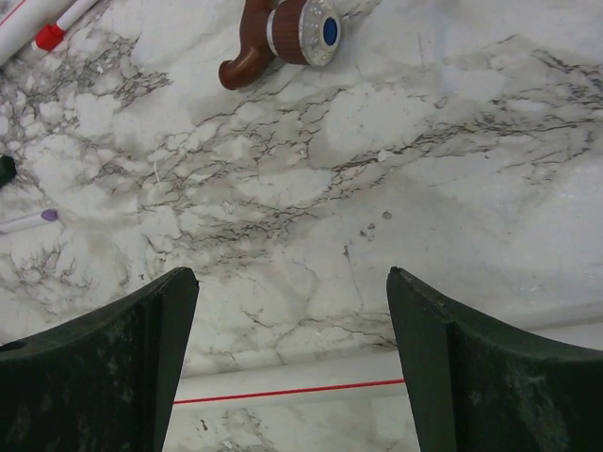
Do you know how far the fingertips are from the curved dark reddish-brown plastic faucet at (239, 72)? Tell me briefly.
=> 165 mm away.
